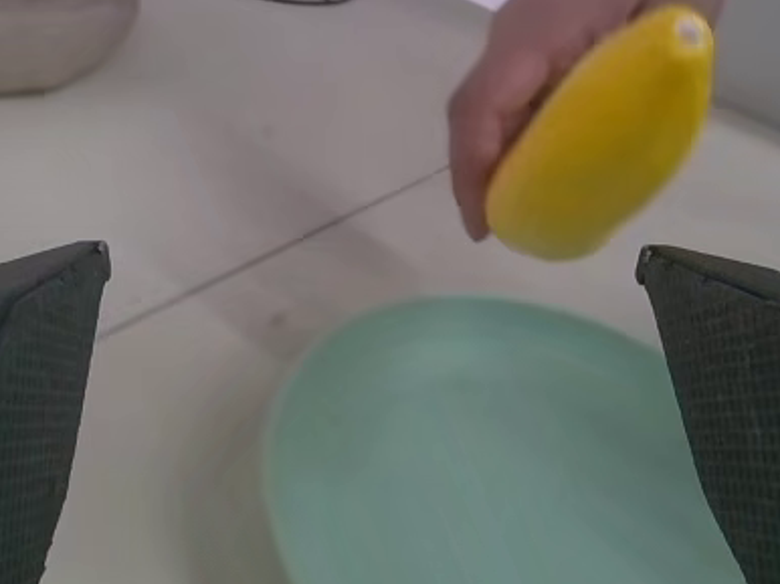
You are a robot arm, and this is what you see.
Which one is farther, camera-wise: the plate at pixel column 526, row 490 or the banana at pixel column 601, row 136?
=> the plate
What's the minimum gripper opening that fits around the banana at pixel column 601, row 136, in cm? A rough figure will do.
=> 4 centimetres
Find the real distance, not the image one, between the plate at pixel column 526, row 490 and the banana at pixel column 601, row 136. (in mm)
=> 125 millimetres
